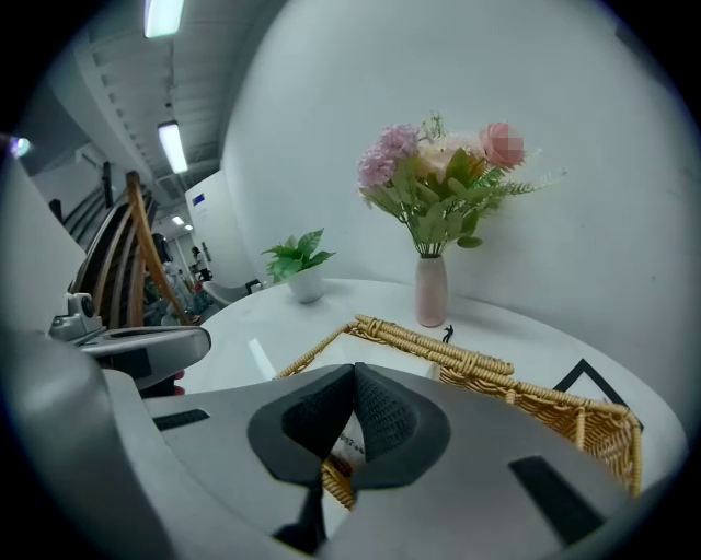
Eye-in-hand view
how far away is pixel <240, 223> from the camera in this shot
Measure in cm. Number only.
185.7
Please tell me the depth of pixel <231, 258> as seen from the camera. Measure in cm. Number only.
220.5
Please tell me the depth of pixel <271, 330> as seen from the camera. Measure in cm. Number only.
36.9
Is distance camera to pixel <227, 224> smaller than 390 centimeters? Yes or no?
Yes
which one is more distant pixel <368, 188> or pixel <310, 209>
pixel <310, 209>
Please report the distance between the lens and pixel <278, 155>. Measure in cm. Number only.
63.0
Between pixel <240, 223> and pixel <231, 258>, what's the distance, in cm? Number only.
66.6
